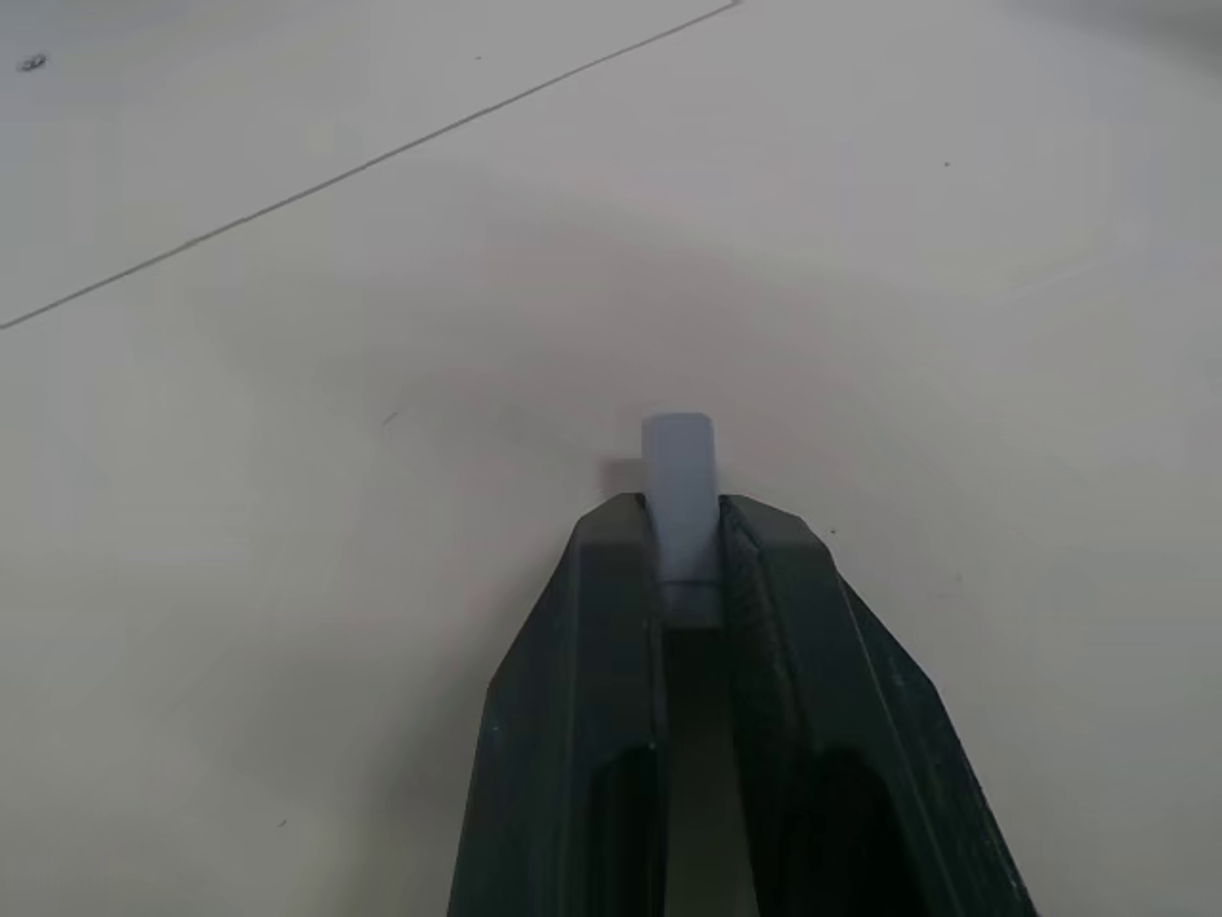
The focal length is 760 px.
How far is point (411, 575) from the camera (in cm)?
9.9
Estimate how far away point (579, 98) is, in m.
0.17
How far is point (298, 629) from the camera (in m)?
0.10
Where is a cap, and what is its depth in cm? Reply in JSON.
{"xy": [682, 480], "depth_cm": 9.2}
